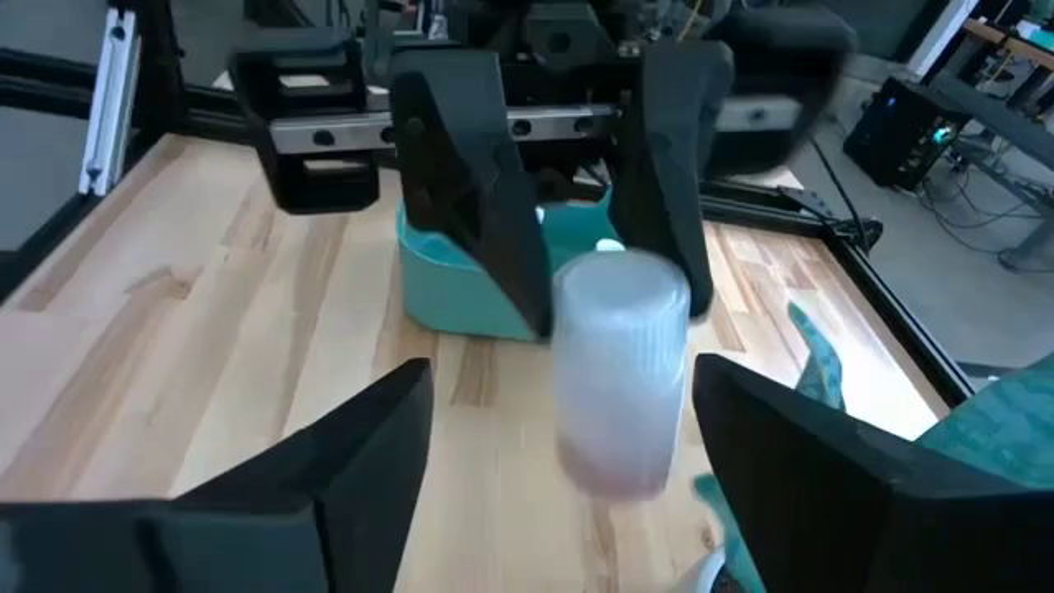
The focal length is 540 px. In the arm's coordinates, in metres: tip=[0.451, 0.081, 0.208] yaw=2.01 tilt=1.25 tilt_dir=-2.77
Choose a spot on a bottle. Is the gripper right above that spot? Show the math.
Bottle: pixel (624, 378)
Where the gripper would land: (566, 408)
Offset right in the image ≈ 0.011 m
Offset up in the image ≈ 0.003 m
Image right, in the arm's axes = (cos(yaw), sin(yaw)) = (cos(2.01), sin(2.01)) = (-0.425, 0.905)
Image up, in the arm's axes = (-sin(yaw), cos(yaw)) = (-0.905, -0.425)
Move = offset right × image right + offset up × image up = 0.011 × (-0.425, 0.905) + 0.003 × (-0.905, -0.425) = (-0.007, 0.009) m
Goal = tip + move = (0.451, 0.081) + (-0.007, 0.009) = (0.444, 0.090) m
Length of the move = √((-0.007)² + 0.009²) = 0.011 m
Lined up (within 0.02 m)? 0.011 < 0.02, so yes
